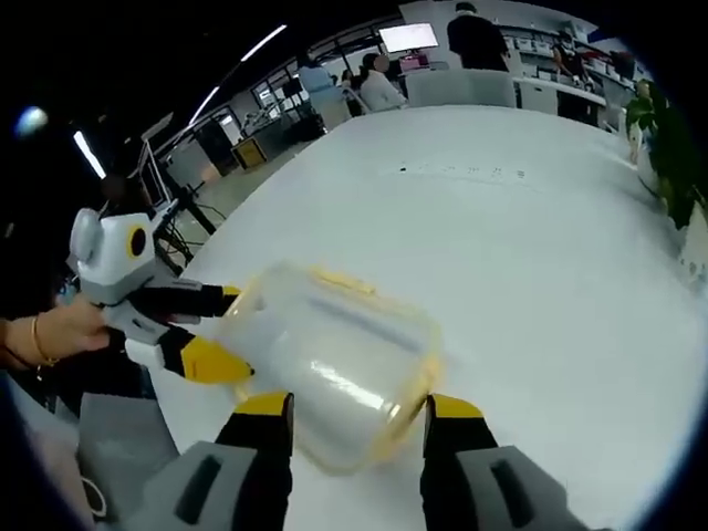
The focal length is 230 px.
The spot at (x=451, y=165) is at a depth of 14 in.
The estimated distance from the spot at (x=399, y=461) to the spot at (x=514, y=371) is 5 in.
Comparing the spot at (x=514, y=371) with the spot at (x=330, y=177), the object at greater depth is the spot at (x=330, y=177).
